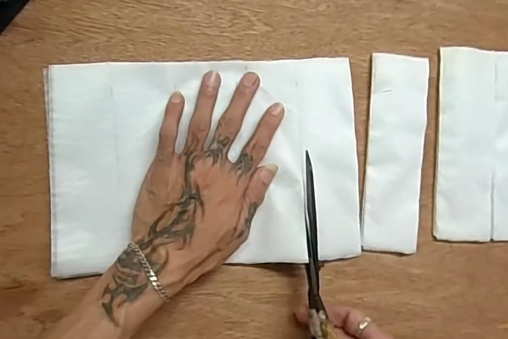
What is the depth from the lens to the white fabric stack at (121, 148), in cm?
36.8
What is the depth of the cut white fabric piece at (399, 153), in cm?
39.3
